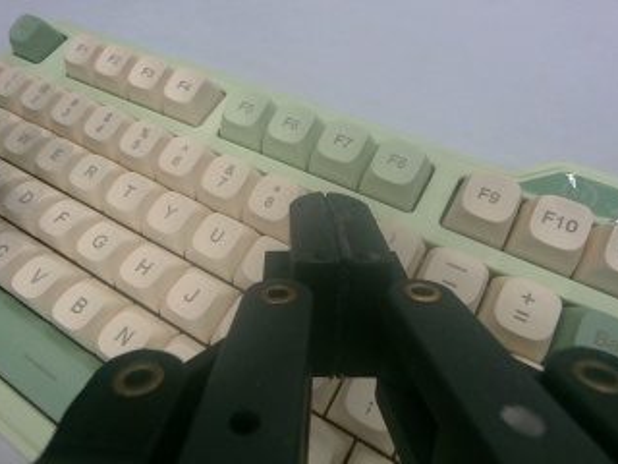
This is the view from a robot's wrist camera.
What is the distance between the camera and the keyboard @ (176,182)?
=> About 0.140 m.
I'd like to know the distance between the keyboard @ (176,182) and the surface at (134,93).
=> Looks like 0.051 m.
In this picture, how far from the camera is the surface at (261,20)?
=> Somewhere near 0.243 m.
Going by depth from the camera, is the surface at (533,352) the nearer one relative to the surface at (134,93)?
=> yep
